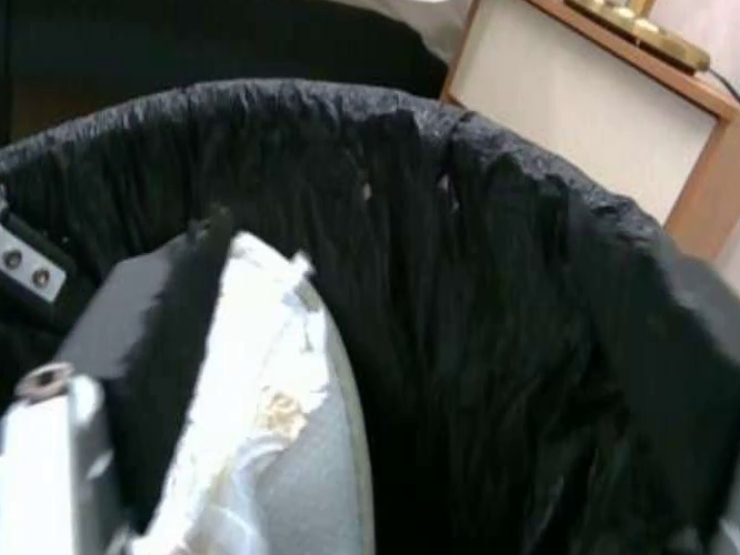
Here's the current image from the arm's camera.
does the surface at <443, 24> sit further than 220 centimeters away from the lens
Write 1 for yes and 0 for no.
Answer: 0
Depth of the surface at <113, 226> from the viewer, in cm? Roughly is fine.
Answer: about 20 centimeters
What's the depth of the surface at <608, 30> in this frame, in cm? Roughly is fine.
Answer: about 73 centimeters
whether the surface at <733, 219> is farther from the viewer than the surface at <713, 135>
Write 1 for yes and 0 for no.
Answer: 1
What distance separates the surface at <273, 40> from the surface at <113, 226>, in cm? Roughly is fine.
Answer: about 59 centimeters
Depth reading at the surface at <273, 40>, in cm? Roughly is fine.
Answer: about 75 centimeters
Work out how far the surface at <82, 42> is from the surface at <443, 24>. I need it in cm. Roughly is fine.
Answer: about 55 centimeters
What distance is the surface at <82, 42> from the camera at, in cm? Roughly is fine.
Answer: about 60 centimeters
